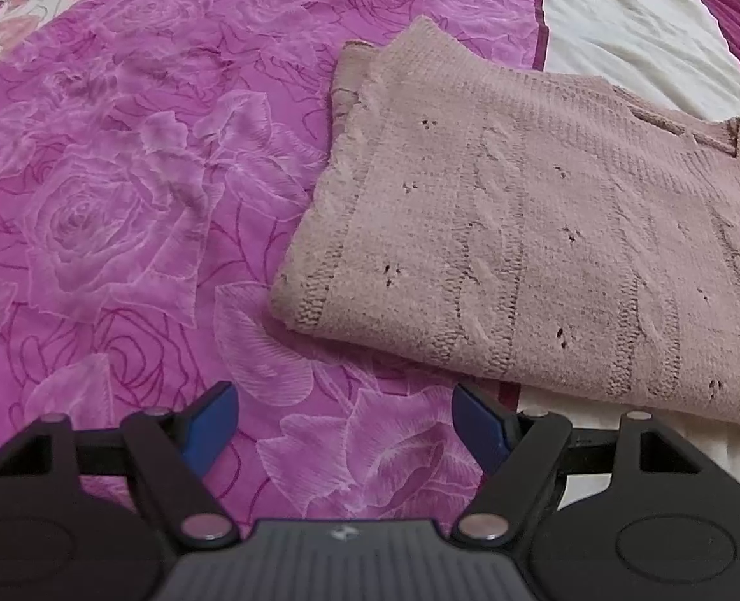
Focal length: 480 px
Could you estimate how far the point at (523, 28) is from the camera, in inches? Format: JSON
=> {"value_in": 13.3}
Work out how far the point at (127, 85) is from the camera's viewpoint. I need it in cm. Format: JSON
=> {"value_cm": 25.2}
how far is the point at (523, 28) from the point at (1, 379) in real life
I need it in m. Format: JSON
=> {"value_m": 0.433}
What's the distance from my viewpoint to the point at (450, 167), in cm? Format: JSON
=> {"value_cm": 21.9}
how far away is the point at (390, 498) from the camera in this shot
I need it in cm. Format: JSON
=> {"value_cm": 16.1}
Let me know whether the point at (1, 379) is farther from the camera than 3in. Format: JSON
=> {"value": true}
